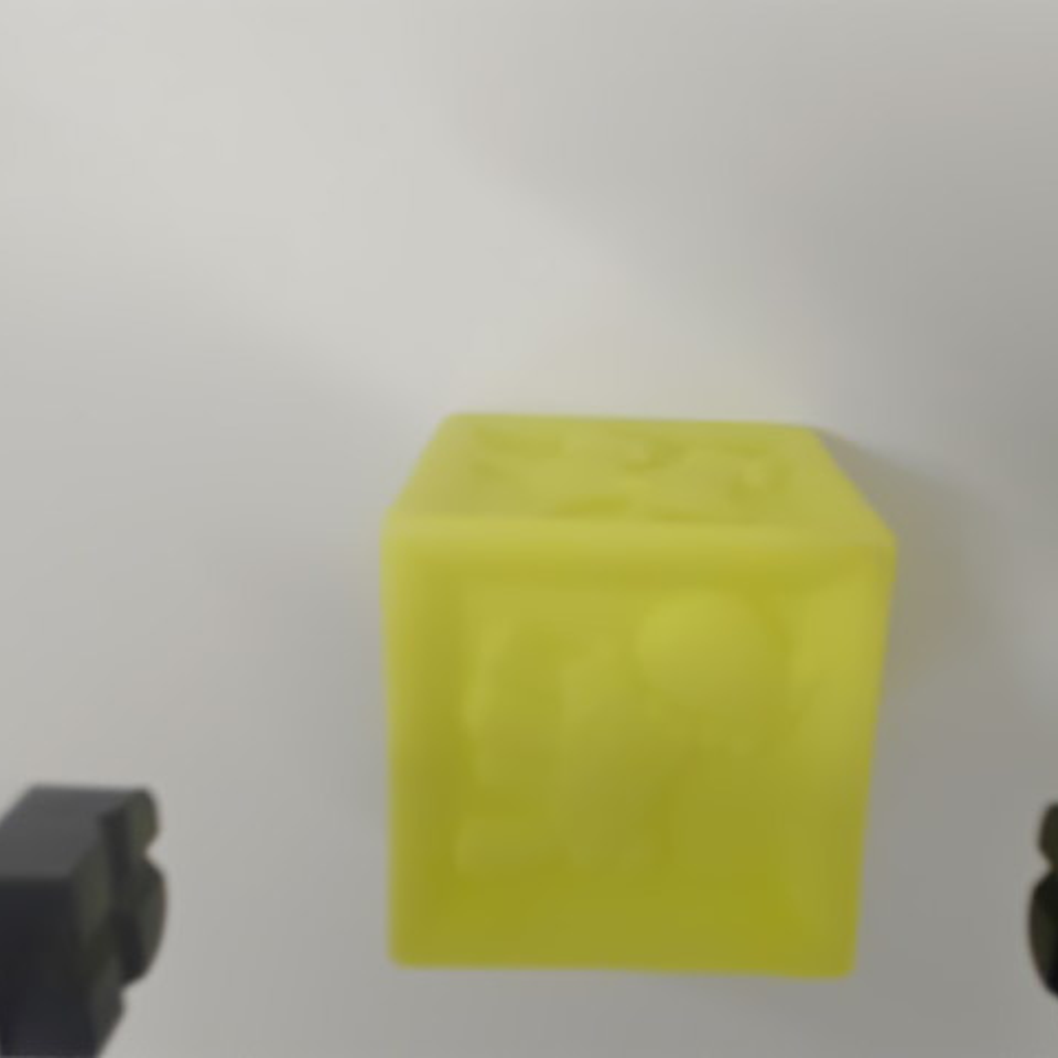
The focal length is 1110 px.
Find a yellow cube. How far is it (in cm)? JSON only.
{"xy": [638, 611], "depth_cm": 12.0}
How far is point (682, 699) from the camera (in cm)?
12.2
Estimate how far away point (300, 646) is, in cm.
17.4
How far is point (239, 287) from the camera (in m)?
0.159
